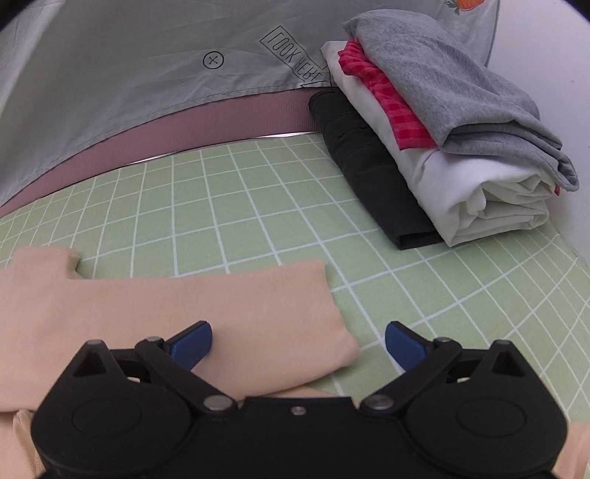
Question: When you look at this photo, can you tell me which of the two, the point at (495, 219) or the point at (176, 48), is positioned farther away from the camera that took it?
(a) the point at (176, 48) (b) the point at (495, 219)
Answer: a

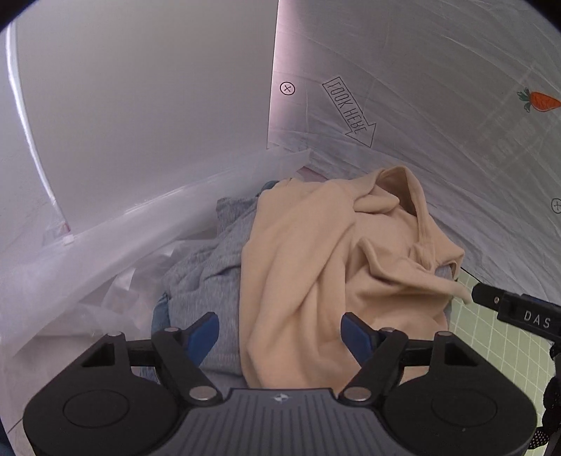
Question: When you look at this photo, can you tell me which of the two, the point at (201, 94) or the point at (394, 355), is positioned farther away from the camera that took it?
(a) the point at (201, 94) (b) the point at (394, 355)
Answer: a

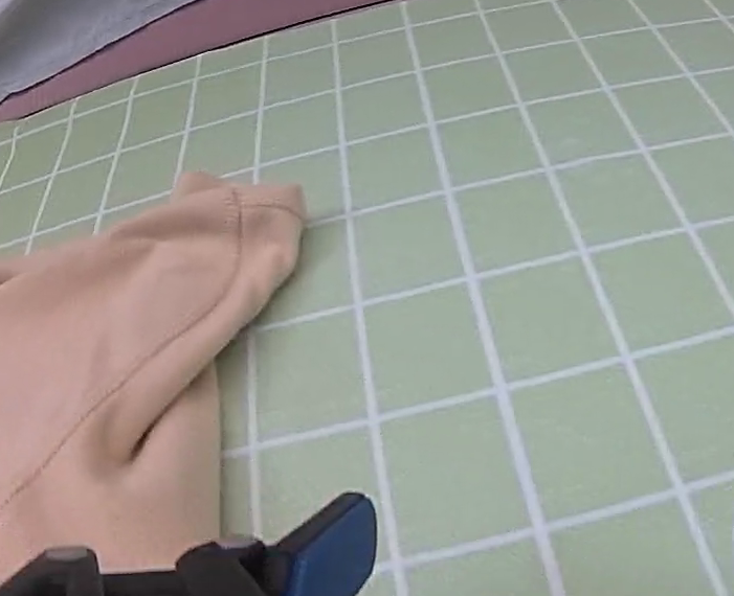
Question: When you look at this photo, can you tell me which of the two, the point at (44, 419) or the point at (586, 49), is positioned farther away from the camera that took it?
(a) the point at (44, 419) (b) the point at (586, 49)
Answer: b

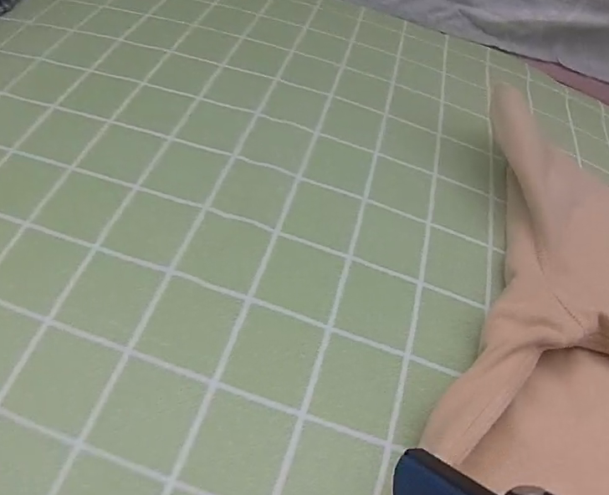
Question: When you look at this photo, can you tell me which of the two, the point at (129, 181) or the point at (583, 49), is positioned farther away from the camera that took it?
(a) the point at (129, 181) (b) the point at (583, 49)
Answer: b

